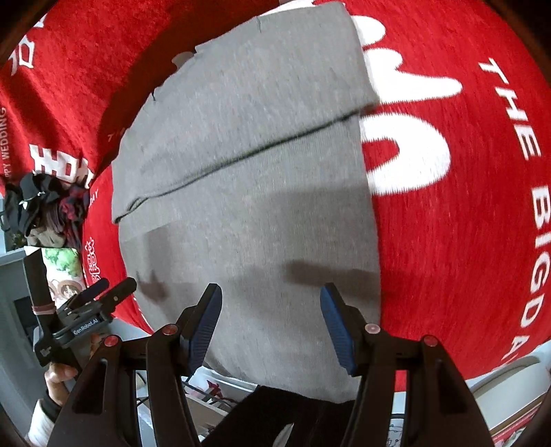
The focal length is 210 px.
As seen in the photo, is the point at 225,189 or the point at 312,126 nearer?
the point at 312,126

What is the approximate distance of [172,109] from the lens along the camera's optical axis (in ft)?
0.76

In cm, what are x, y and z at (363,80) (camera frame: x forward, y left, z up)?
(11.1, -6.6, 10.9)

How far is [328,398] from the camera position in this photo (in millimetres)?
163

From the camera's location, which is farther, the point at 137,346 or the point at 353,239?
the point at 353,239

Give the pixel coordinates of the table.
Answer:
(465, 224)

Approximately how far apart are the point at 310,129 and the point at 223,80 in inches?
5.01

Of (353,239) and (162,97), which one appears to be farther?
(162,97)

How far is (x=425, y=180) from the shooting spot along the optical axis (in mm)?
107

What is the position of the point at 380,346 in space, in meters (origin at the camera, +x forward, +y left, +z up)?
(0.062, -0.040, -0.042)

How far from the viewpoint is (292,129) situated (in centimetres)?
14.0

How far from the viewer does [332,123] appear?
12.7 cm

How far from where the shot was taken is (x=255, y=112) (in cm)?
15.7

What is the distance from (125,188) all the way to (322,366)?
0.38 meters

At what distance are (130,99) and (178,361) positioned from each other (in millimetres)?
431

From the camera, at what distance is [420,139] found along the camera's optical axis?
0.10m

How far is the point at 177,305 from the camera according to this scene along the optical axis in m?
0.25

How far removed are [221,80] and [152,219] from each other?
0.20 metres
